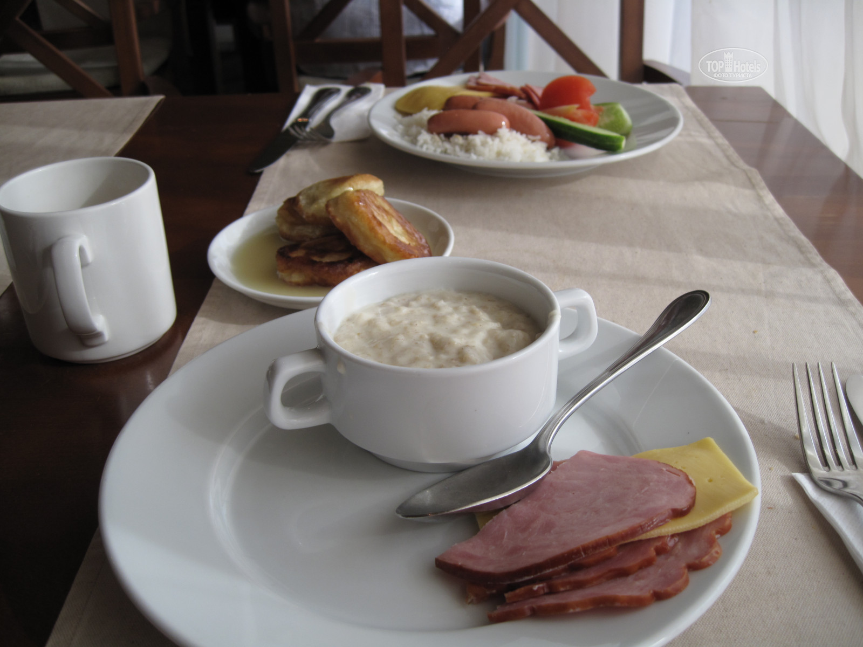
- the slice of ham at (572, 518) len: 10.4 cm
- the golden brown pancake at (313, 206) vs the slice of ham at (572, 518) closest: the slice of ham
- max dimension of the golden brown pancake at (313, 206): 7.6 cm
